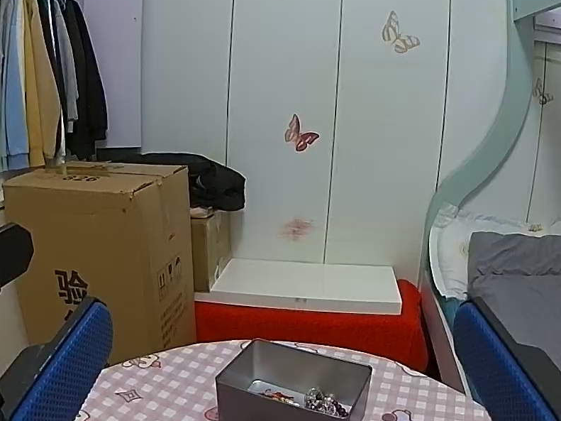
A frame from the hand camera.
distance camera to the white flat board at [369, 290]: 56 inches
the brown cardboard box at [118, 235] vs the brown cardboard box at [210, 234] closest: the brown cardboard box at [118, 235]
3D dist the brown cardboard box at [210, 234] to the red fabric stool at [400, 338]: 27 inches
